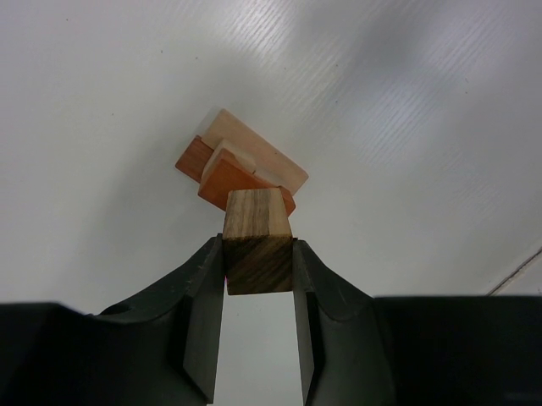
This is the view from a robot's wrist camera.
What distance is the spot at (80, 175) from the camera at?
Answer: Maybe 0.272 m.
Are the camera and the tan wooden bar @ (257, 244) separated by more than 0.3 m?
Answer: No
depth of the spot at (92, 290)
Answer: Maybe 0.316 m.
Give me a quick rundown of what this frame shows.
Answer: A dark two-finger gripper is holding a wooden block with visible grain between its fingertips. Just beyond it, a few tan and reddish-brown wooden blocks sit in a small cluster. The rest of the view is a mostly empty pale surface.
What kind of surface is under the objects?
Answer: It's a plain, pale grey or white flat surface.
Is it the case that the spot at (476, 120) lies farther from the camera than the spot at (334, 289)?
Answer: Yes
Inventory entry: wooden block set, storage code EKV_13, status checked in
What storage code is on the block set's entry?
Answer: The storage code is EKV_13.
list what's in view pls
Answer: Wooden blocks, black gripper fingers, pale surface
